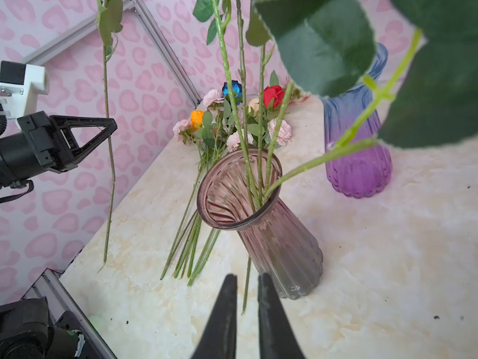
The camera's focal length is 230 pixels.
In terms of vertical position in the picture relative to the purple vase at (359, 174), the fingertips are further down.
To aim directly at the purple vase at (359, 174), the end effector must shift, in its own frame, down.
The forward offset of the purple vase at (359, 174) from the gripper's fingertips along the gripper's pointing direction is 23.8 centimeters.
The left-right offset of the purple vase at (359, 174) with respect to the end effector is 18.0 centimeters right.
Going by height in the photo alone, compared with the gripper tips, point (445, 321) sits lower.
